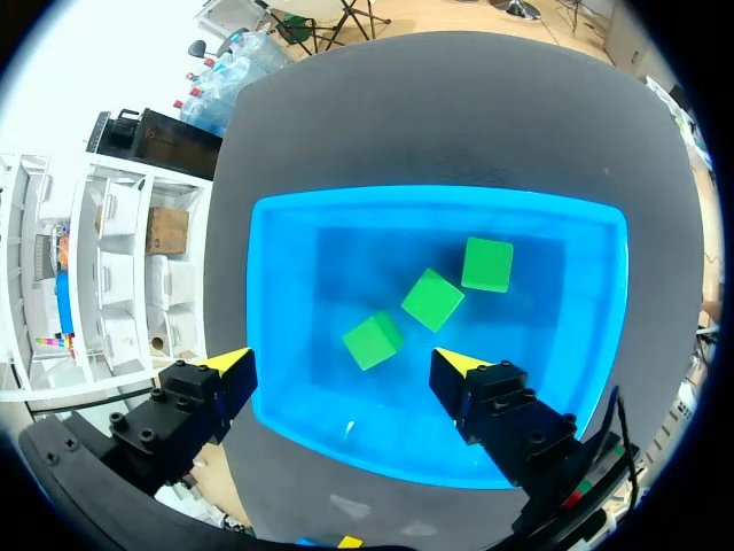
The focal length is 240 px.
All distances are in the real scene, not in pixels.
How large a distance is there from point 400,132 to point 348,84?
97mm

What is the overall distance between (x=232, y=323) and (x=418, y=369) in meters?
0.222

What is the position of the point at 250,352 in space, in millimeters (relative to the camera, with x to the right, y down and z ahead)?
(-48, 40, 103)

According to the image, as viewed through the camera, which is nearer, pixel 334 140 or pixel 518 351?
pixel 518 351

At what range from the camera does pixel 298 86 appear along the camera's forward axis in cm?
23.8

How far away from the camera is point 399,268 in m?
0.183

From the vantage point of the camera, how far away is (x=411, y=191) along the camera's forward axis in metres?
0.117

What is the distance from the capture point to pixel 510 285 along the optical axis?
148 mm

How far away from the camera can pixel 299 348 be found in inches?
7.76

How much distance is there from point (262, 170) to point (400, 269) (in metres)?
0.196

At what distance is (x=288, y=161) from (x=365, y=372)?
0.222 m

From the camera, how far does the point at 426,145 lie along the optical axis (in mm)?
177

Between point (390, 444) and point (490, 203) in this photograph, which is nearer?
point (490, 203)

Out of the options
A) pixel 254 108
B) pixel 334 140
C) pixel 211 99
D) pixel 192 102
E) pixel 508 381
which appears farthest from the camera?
pixel 192 102

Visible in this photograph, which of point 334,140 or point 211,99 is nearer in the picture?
point 334,140

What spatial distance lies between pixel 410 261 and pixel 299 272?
8.8 cm

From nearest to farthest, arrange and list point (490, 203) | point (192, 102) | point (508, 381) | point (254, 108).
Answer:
point (508, 381) → point (490, 203) → point (254, 108) → point (192, 102)

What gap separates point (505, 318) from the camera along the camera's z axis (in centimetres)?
14.9

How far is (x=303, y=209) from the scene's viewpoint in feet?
0.488

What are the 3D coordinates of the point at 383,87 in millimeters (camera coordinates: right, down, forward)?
(31, -181, 193)

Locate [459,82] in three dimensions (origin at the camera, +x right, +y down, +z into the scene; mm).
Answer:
(100, -175, 161)

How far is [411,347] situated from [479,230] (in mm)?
101

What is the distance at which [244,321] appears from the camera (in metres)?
0.259
